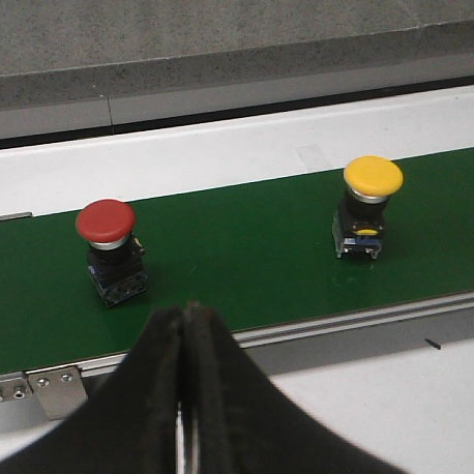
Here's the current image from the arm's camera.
To widen the gap between the red button at x=104, y=221 and the green conveyor belt at x=246, y=250, which way in the picture should the red button at x=104, y=221 be slid, left or right?
left

Would a robot that believes the yellow button at x=371, y=175 is further left than the red button at x=104, y=221 in this view be mistaken?
yes

Were the yellow button at x=371, y=175 exchanged with an item placed at the very middle of the picture, in which direction, left or right, would the yellow button at x=371, y=175 be carried?
left

